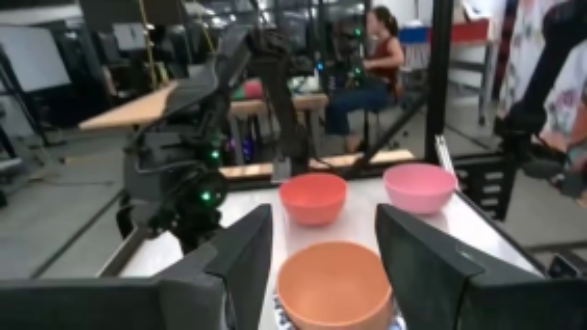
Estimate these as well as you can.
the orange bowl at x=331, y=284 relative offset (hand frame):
1.7 in to the right, 10.3 in down, 10.3 in forward.
